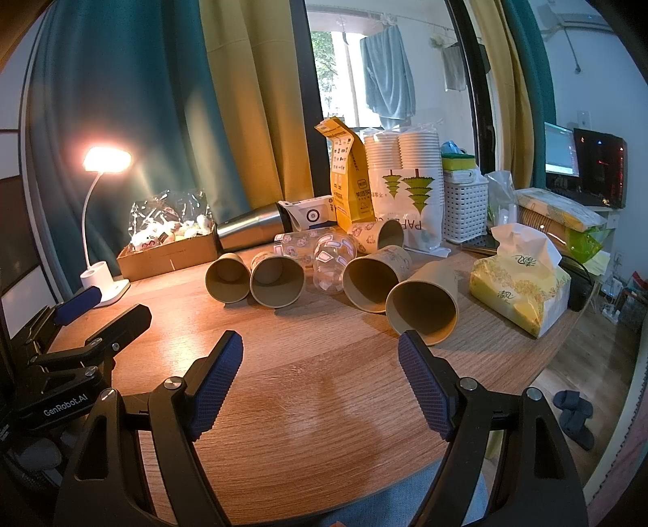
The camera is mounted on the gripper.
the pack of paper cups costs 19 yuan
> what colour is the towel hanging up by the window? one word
blue
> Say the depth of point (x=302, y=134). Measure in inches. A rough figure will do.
21 inches
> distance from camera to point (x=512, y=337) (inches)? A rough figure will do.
8 inches
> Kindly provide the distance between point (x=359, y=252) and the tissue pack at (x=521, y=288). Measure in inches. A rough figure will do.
11 inches
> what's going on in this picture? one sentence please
a wooden table holds several cups lying on their sides, along with a lit lamp, a box of wrapped items, bags and a pack of tissues, with black gripper jaws in the foreground.
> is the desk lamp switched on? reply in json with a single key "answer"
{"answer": "yes"}
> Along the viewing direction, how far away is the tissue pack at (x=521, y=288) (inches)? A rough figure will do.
8 inches
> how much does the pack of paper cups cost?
it costs 19 yuan.
